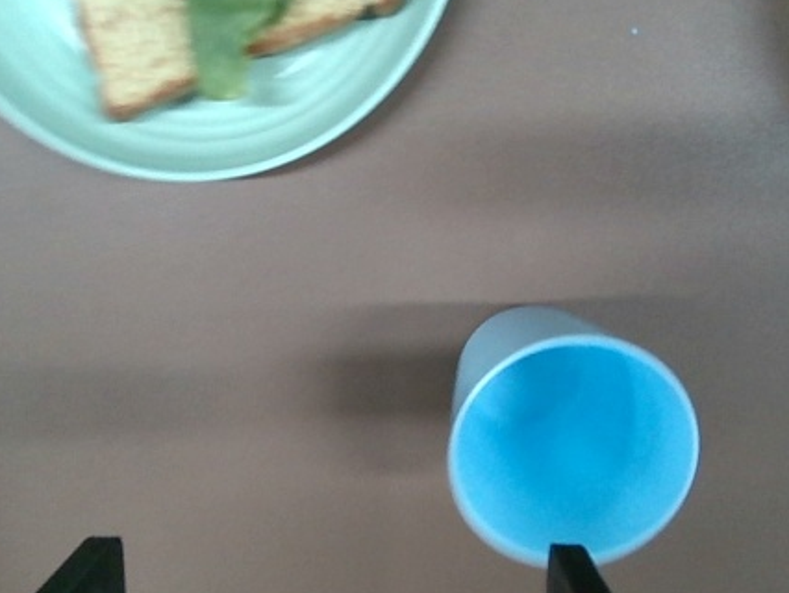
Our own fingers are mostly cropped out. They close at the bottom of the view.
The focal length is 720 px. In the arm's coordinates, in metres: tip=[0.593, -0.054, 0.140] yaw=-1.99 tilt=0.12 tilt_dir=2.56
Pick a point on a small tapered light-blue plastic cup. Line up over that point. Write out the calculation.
Small tapered light-blue plastic cup: pixel (571, 423)
Spot straight below the gripper: (364, 384)
Gap right in the image ≈ 0.085 m
Gap up in the image ≈ -0.014 m
Image right, in the arm's axes = (cos(yaw), sin(yaw)) = (cos(-1.99), sin(-1.99)) = (-0.407, -0.913)
Image up, in the arm's axes = (-sin(yaw), cos(yaw)) = (0.913, -0.407)
Move = gap right × image right + gap up × image up = 0.085 × (-0.407, -0.913) + (-0.014) × (0.913, -0.407) = (-0.047, -0.072) m
New position = tip + move = (0.593, -0.054) + (-0.047, -0.072) = (0.546, -0.126) m
Distance to move = √((-0.047)² + (-0.072)²) = 0.086 m
Lined up before the move (within 0.02 m)? 0.086 ≥ 0.02, so no
